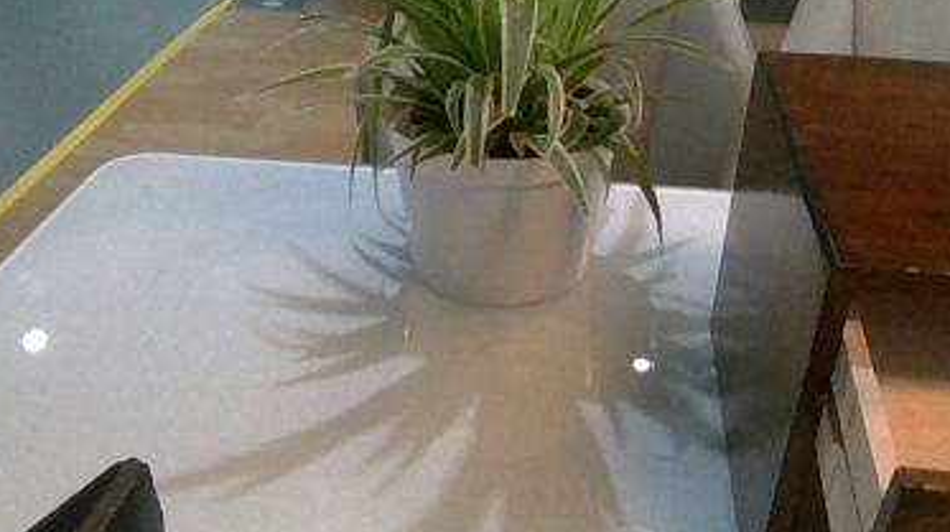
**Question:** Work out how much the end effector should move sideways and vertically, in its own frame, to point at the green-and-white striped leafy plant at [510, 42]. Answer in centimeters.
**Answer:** The sideways and vertical offset from the gripper's axis to the green-and-white striped leafy plant at [510, 42] is 1.5 centimeters right and 7.3 centimeters down.

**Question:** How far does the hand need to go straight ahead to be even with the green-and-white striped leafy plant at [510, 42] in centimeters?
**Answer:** Counting only the direction the gripper points, the green-and-white striped leafy plant at [510, 42] is ahead of the jaw tips by 40.0 centimeters.

